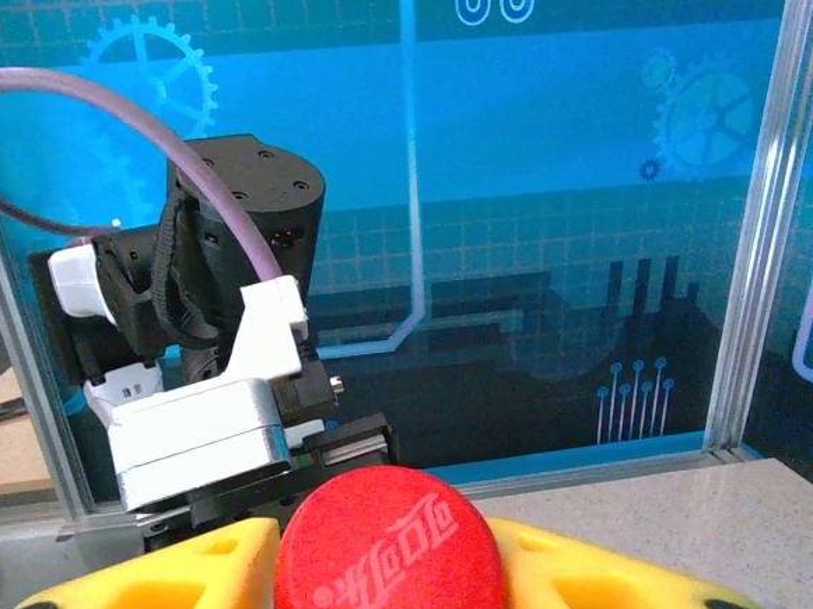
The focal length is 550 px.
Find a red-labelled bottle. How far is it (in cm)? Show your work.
Pixel: (391, 584)
Endpoints: (276, 569), (501, 569)
Size in the image = 501 − 276 = 225 px
Physical size ≈ 3.0 cm
Distance = focal length × physical size / size in the image = 550 × 3.0 / 225 = 7.3 cm
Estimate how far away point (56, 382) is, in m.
0.740
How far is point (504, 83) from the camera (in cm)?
67.6
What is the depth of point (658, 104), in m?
0.707
